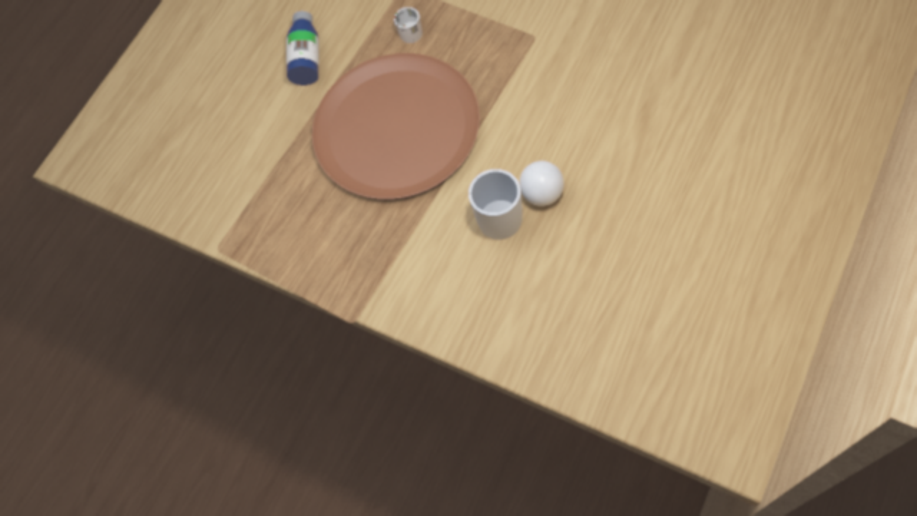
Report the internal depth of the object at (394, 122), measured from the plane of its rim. 0.5 inches.
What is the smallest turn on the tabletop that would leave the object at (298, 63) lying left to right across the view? 86 deg.
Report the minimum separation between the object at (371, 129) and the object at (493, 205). 2.3 inches.
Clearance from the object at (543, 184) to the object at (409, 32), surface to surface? 11.3 inches.
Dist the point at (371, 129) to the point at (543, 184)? 10.7 inches.
